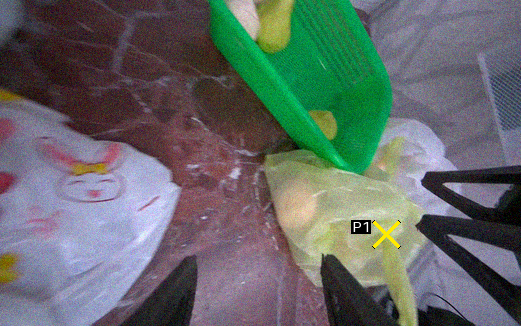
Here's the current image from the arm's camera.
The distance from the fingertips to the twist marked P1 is 26 cm.
